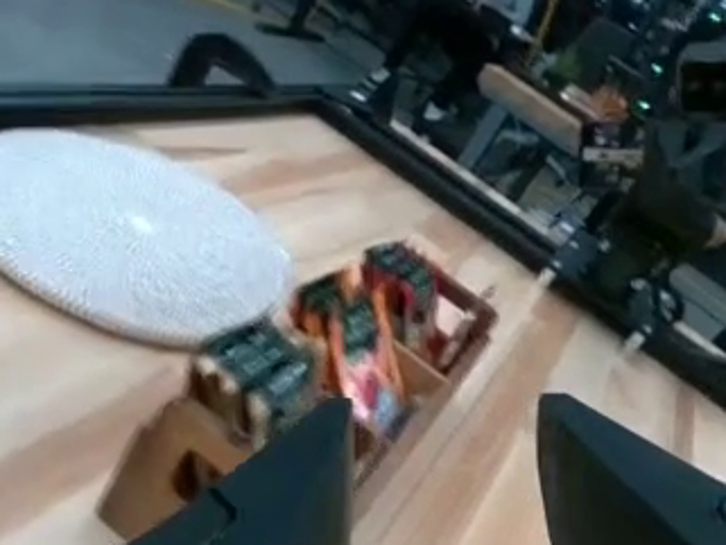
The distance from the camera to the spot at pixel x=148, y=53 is 3235 millimetres.
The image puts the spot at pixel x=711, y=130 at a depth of 537 millimetres.
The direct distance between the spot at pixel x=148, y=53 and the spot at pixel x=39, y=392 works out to 3200 millimetres.
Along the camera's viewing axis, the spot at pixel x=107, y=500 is 255 millimetres out.
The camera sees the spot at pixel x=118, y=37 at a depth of 3213 millimetres.
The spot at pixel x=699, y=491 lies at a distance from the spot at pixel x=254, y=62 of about 678 millimetres.
